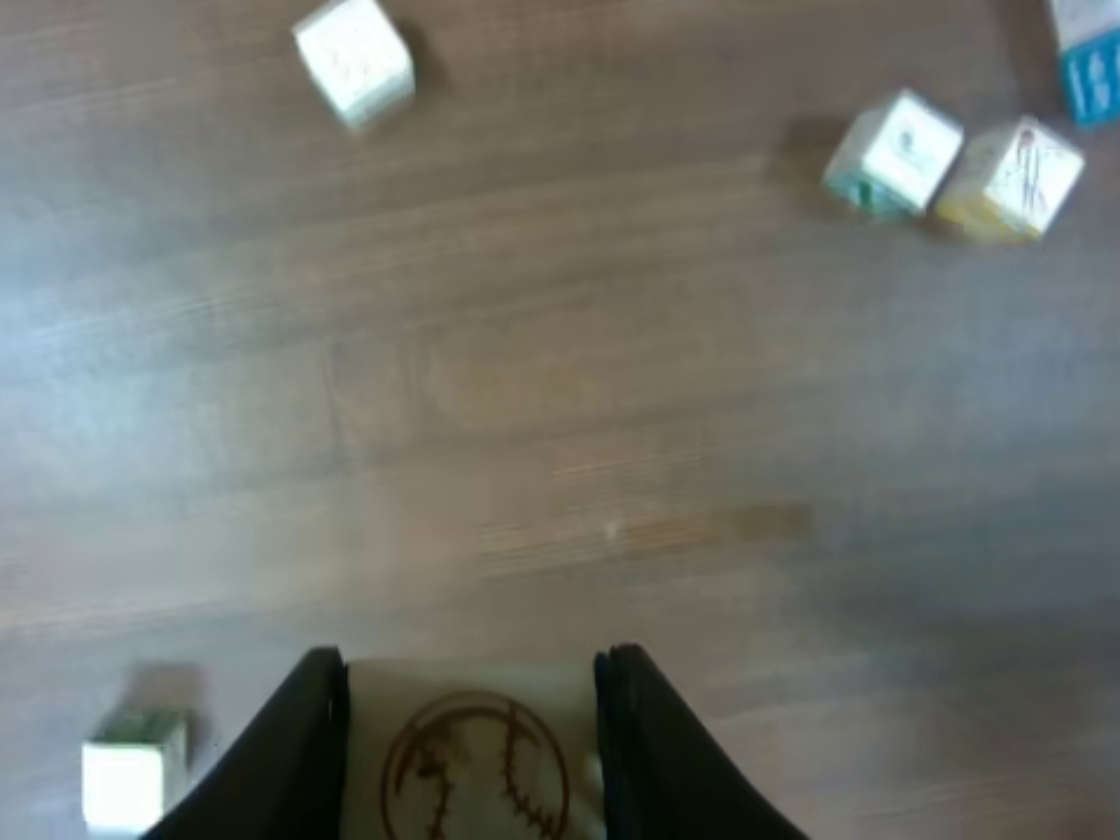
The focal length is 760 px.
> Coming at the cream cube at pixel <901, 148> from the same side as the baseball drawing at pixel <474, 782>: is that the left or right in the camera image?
left
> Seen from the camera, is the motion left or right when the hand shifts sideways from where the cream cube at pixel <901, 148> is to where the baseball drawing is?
left
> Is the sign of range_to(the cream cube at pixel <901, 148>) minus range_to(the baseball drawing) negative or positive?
positive
